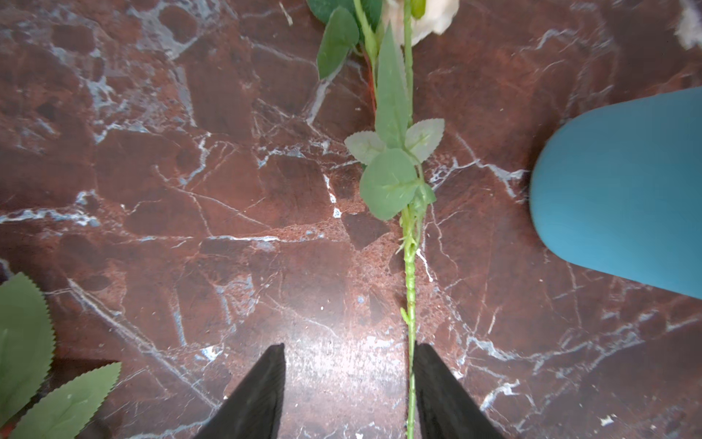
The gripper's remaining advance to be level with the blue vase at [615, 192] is 0.05 m.
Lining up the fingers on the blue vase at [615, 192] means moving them 0.13 m right and 0.04 m up.
